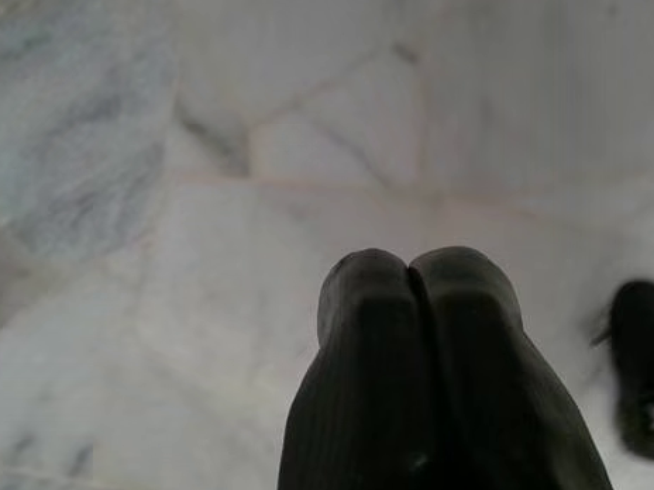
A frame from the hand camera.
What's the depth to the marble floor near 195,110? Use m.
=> 0.647 metres
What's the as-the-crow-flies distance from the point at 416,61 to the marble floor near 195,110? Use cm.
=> 25.4 centimetres
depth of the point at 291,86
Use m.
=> 0.638 metres
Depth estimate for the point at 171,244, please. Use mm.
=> 667 millimetres
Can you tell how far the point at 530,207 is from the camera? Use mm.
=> 608 millimetres
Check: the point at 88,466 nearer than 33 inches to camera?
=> Yep
